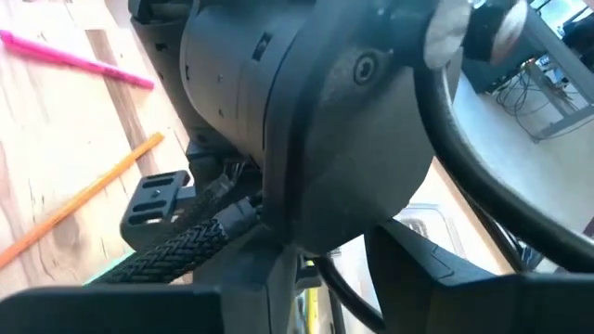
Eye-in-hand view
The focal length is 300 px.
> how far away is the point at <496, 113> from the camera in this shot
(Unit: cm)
245.3 centimeters.
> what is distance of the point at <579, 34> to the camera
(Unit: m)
Looks like 2.262 meters.
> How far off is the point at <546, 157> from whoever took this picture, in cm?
About 242.2 centimeters.
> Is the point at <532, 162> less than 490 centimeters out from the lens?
Yes
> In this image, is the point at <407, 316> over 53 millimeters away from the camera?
Yes
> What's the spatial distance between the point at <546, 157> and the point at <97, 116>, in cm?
~305.7 centimeters
